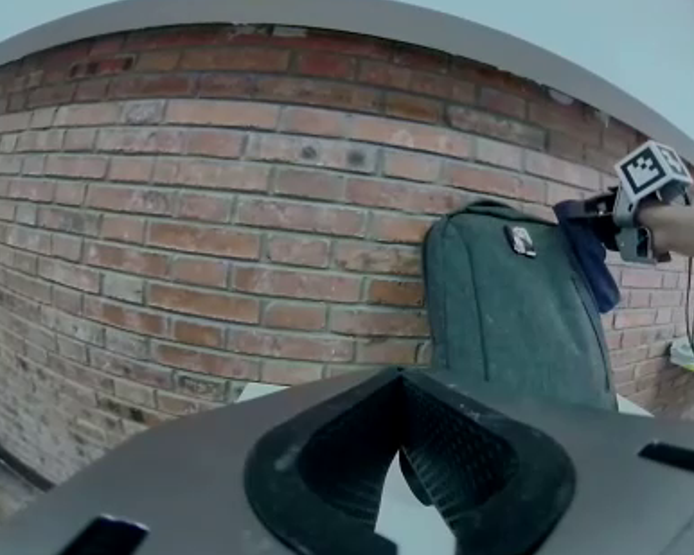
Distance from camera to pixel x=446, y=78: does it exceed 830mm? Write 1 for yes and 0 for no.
0
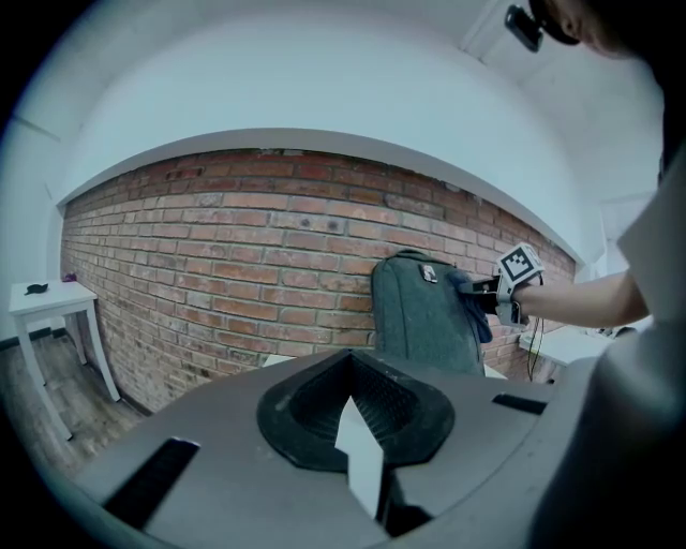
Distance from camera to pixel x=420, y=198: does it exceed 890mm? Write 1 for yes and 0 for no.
0
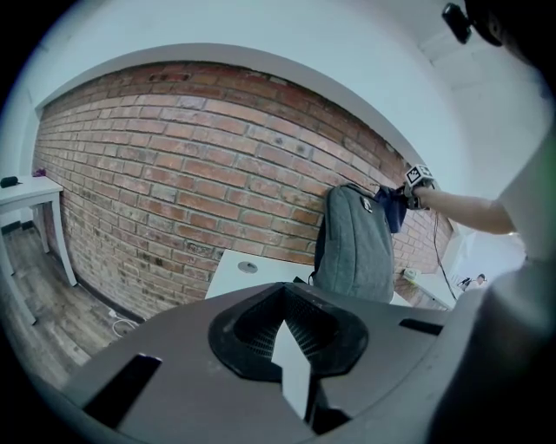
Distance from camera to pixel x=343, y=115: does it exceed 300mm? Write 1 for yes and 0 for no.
1
